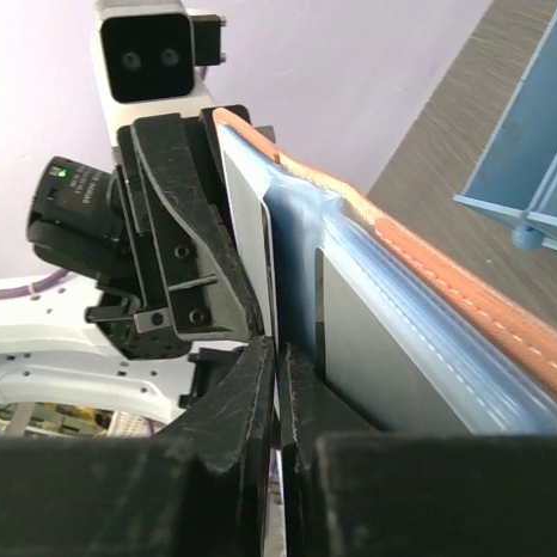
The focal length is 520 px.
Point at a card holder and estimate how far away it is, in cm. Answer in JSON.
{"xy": [549, 391], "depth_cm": 6.4}
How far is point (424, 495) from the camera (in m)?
0.032
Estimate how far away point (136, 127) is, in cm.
22.5
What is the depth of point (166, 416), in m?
0.485
